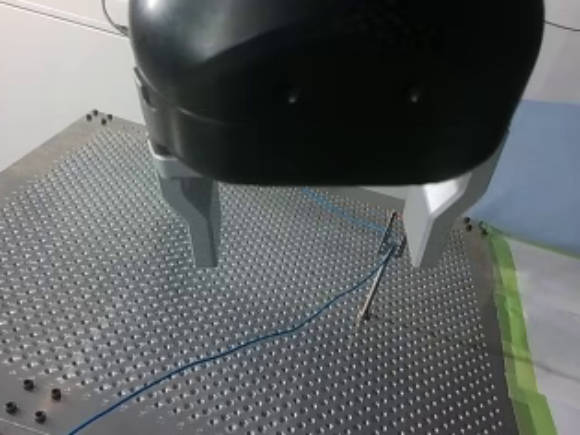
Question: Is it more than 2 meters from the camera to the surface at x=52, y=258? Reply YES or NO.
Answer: NO

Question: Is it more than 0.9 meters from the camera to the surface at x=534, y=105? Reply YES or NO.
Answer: YES

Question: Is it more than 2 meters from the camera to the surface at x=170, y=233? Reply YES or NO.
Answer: NO

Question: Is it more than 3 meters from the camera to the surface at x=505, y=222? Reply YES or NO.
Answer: NO

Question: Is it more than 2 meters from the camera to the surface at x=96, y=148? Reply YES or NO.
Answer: NO

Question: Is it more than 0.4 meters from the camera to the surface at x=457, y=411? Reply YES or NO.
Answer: YES

